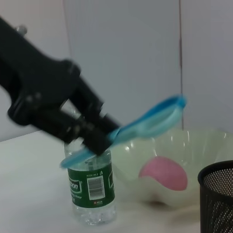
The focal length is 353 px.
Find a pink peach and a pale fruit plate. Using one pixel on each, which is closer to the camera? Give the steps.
Pink peach: pixel (163, 174), depth ≈ 47.7 cm
Pale fruit plate: pixel (204, 149), depth ≈ 57.5 cm
Comparison: 47.7 < 57.5
Answer: pink peach
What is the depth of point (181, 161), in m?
0.596
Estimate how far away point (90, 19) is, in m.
0.812
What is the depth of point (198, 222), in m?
0.450
